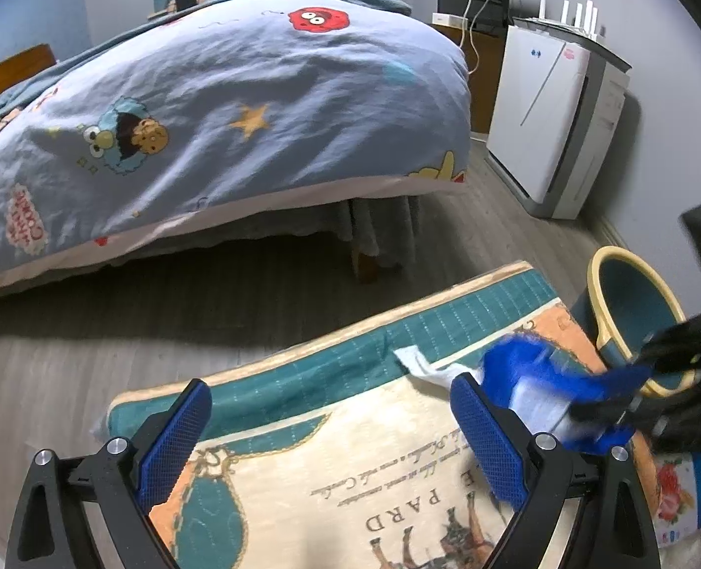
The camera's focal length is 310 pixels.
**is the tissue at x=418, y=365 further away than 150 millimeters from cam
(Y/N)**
Y

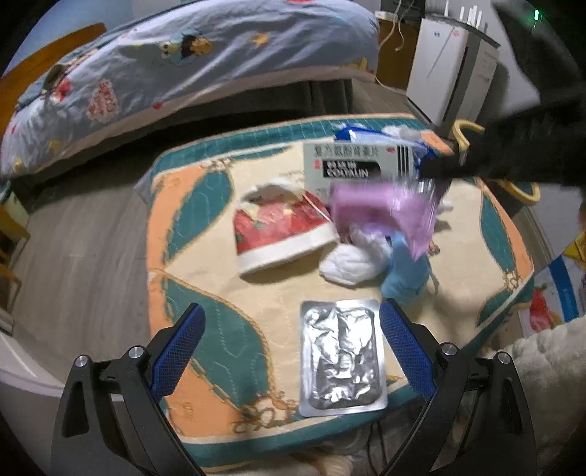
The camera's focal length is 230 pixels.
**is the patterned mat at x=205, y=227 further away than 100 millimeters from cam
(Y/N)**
Y

